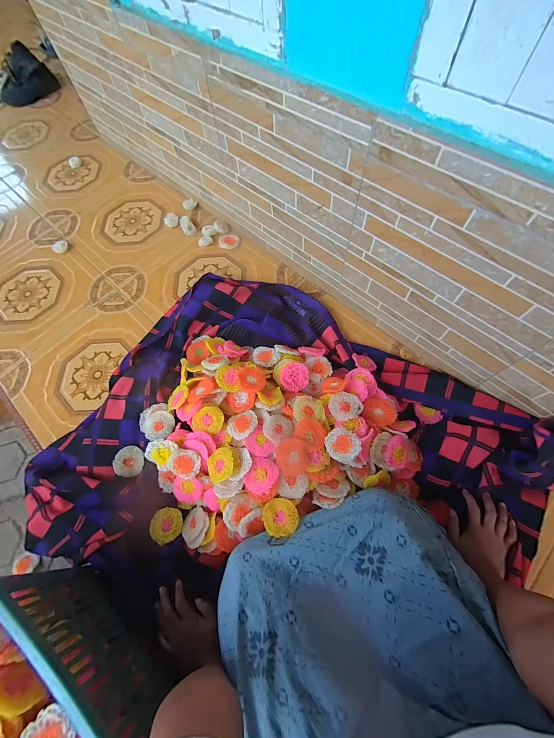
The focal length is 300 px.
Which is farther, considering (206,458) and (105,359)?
(105,359)

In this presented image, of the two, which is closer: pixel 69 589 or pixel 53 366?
pixel 69 589

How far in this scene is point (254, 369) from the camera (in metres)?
0.64

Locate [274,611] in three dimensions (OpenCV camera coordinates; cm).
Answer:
(-0.3, 35.1, 42.6)

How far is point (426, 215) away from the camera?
474 mm

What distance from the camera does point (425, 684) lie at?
0.36 m

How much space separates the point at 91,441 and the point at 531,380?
888 millimetres

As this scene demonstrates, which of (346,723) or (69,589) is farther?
(69,589)

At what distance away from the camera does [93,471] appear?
0.63 metres

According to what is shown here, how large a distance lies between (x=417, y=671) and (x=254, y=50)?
0.95 meters

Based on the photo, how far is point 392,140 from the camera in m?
0.43

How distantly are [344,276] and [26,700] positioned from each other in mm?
863

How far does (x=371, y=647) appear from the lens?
0.40 meters

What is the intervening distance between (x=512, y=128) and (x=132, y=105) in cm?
95.0

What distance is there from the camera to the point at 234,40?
0.51 metres

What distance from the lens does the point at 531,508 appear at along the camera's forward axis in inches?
22.23

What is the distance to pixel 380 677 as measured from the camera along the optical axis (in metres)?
0.38

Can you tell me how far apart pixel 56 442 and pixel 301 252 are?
0.74 m

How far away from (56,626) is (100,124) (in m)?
1.45

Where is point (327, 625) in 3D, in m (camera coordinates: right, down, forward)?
(0.071, 0.363, 0.418)

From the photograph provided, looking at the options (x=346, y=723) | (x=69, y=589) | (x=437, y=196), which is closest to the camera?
(x=346, y=723)

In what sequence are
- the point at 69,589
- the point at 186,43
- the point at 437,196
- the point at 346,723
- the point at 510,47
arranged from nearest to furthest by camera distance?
the point at 510,47 < the point at 346,723 < the point at 437,196 < the point at 69,589 < the point at 186,43

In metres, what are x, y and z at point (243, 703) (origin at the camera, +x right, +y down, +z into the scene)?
(-0.042, 0.420, 0.371)
